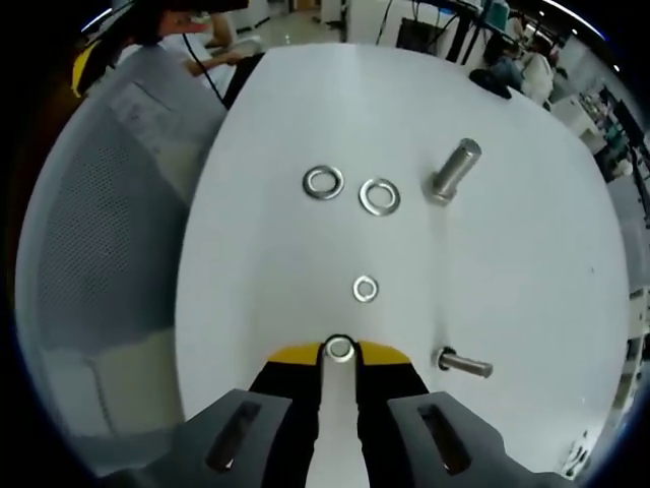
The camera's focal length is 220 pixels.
A straight line from the thick silver bolt at (465,155) to the small washer at (321,170) would be 5in long.
Comparing the thick silver bolt at (465,155) and the small washer at (321,170), the smaller distance from the camera belongs to the thick silver bolt.
